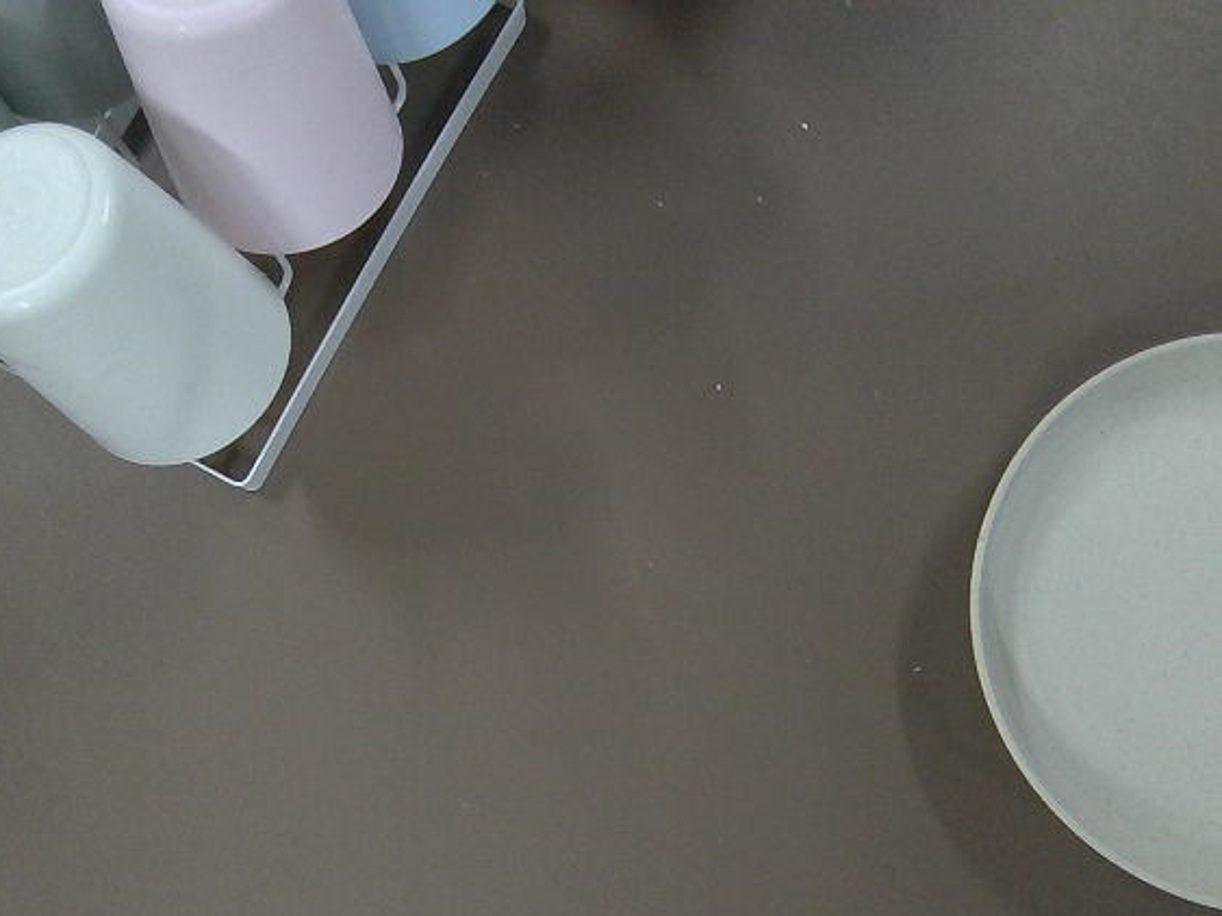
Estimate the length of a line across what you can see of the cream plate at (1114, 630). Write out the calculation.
Real size ~ 16.2 cm
Opposite edges: (1096, 374), (1096, 851)
Apparent size = 851 - 374 = 477 px
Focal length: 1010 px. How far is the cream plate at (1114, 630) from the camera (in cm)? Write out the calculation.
Distance = focal length * real size / apparent size = 1010 * 16.2 / 477 = 34.3 cm
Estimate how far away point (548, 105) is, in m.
0.410
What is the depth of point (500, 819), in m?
0.381
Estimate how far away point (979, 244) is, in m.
0.389
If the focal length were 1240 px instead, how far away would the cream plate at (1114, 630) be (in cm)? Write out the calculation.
Distance = focal length * real size / apparent size = 1240 * 16.2 / 477 = 42.1 cm
